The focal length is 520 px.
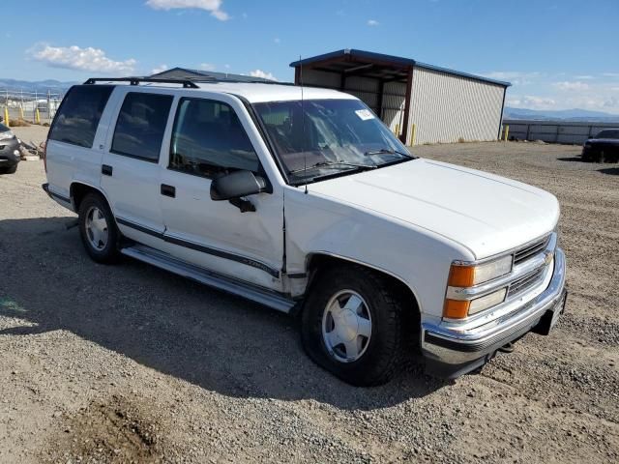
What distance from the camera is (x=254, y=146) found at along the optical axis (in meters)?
3.90

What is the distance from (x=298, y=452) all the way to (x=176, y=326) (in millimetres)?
1862

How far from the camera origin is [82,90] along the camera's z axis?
5824mm

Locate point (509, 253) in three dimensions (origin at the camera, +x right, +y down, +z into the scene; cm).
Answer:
(120, 13, 313)

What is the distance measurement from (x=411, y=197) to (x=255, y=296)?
1.43 m

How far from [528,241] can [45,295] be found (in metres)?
4.25

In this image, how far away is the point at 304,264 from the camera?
371 centimetres

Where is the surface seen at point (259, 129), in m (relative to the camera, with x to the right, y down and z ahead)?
(-0.38, -0.78, 3.96)

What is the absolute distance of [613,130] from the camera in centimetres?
2175

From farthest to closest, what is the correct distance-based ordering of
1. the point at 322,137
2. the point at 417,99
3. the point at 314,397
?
the point at 417,99 > the point at 322,137 > the point at 314,397

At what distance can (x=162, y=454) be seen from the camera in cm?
285

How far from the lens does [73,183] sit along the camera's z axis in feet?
18.8

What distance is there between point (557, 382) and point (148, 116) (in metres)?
4.06

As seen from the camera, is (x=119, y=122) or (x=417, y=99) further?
(x=417, y=99)

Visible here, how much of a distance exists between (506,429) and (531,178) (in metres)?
12.7

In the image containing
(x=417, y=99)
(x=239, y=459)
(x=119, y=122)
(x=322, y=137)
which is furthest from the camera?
(x=417, y=99)

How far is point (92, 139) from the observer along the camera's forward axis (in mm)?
5492

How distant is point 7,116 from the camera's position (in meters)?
25.6

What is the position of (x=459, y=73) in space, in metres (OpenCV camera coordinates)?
(9.45, -9.93, 32.78)

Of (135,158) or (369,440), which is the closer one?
(369,440)

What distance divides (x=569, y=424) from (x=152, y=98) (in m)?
4.25

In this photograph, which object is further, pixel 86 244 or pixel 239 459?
pixel 86 244

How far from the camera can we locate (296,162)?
3895mm
